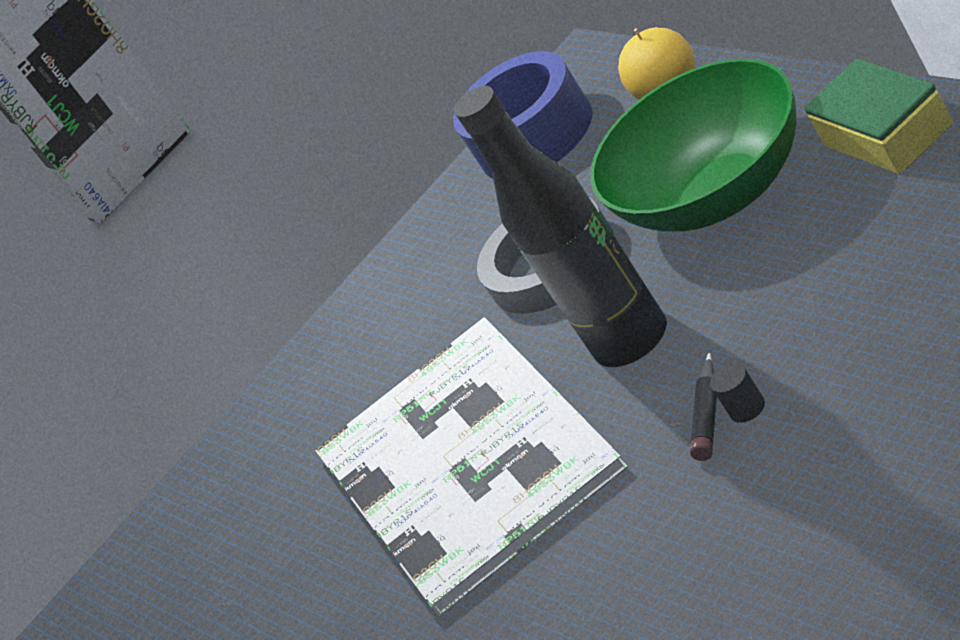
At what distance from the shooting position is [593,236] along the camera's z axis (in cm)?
163.0

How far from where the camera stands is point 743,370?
61.67 inches

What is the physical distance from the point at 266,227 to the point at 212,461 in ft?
5.982

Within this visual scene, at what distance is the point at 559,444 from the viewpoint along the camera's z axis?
5.385ft

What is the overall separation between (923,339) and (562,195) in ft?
0.853

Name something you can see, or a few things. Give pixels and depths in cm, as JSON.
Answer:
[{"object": "sponge", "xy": [879, 115], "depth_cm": 167.8}, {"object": "bottle", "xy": [564, 238], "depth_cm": 161.8}]

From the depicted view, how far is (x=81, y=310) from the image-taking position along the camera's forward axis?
3779 mm

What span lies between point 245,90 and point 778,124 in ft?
7.757

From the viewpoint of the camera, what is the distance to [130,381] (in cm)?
354.5

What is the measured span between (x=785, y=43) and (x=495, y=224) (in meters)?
1.488

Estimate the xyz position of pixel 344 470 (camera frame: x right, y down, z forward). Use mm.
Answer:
(-100, 111, 1748)

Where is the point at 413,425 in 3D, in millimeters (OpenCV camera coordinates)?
(-49, 77, 1744)

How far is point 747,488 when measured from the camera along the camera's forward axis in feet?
5.021

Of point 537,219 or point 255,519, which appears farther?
point 255,519

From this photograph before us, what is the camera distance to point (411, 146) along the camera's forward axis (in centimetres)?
362.1

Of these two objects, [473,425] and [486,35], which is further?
[486,35]

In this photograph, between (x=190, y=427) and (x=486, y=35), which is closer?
(x=190, y=427)

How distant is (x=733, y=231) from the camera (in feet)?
5.695
